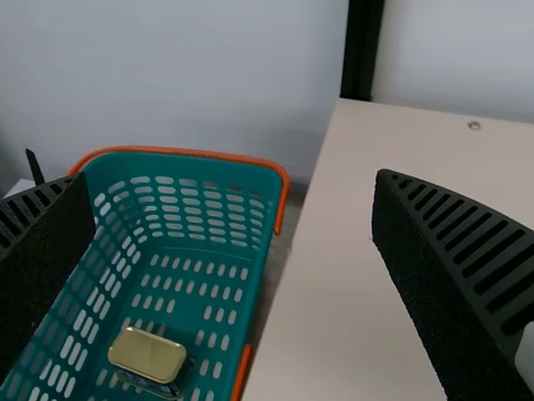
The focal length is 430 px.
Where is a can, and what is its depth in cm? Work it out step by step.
Pixel: (148, 354)
Edges: (138, 387), (158, 336)
Size in pixels = sqrt((158 - 138)**2 + (387 - 336)**2) = 55 px
True size ~ 6.3 cm
Depth = focal length * true size / size in pixels = 430 * 6.3 / 55 = 49.3 cm
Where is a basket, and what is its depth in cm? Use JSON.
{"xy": [145, 250], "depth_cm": 66.3}
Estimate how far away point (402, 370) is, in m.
0.324
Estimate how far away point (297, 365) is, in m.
0.331
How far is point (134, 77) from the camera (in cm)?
68.4
